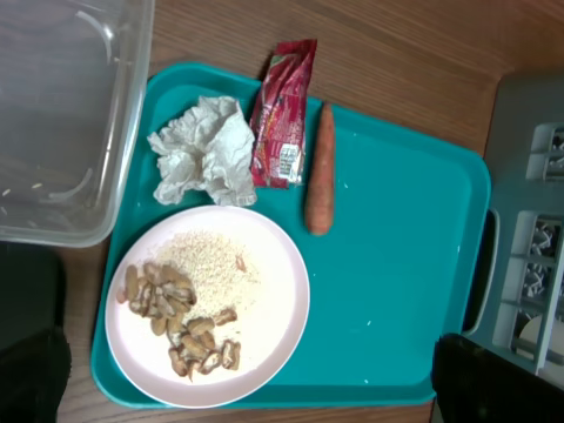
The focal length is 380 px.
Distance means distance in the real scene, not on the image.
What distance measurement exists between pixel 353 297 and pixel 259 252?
0.424ft

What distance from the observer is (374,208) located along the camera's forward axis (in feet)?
1.390

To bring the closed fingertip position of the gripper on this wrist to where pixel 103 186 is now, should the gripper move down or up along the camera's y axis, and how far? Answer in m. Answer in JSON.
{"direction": "up", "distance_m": 0.055}

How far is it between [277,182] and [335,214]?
78 mm

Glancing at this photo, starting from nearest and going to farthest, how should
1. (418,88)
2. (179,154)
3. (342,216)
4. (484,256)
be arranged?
1. (179,154)
2. (342,216)
3. (418,88)
4. (484,256)

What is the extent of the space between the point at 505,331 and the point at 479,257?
0.087 m

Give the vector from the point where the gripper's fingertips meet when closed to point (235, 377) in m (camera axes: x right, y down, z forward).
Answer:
(-0.037, 0.127, 0.272)

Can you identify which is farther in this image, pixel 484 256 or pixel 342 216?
pixel 484 256

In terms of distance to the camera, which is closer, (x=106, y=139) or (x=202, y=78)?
(x=106, y=139)

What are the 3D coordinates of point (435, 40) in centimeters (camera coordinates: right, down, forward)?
(17.1, -19.1, 43.9)

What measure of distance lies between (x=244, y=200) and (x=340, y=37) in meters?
0.207

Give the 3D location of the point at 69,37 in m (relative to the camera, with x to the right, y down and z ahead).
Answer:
(-0.165, -0.136, 0.284)

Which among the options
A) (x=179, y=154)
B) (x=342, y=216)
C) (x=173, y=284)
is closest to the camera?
(x=179, y=154)

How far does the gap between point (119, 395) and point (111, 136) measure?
222 mm

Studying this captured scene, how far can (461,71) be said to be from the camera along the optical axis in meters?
0.460

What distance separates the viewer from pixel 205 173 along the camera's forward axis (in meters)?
0.274

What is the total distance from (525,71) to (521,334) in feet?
1.034

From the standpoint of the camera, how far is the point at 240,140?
0.310m

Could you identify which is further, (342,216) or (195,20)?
(342,216)

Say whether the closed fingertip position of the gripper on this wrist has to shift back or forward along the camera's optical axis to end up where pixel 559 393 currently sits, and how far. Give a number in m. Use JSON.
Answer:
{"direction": "back", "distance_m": 0.027}

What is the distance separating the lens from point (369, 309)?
1.425 ft

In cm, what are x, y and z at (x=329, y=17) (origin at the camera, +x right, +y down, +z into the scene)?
(4.7, -19.2, 38.1)

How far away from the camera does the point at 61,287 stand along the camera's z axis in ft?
0.989

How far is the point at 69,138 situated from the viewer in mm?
291

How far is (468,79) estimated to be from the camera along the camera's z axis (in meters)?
0.466

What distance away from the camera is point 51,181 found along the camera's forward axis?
0.289 metres

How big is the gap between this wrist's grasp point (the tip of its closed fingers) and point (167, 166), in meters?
0.229
